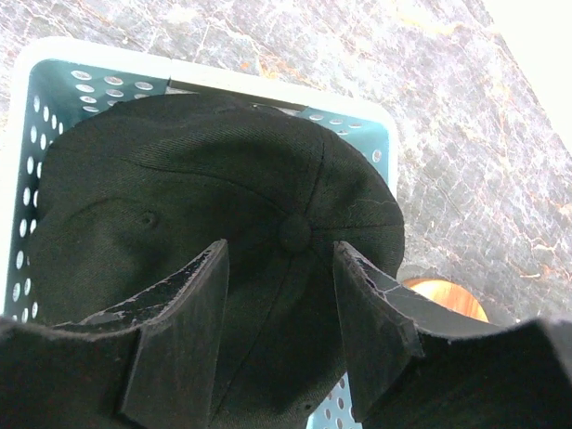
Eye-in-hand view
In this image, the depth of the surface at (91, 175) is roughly 143 millimeters.
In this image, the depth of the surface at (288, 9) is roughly 301 millimeters.
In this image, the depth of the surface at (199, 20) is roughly 272 millimeters.
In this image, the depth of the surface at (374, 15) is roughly 335 millimeters.
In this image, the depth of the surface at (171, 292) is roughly 92 millimeters.
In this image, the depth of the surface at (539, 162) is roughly 421 millimeters.
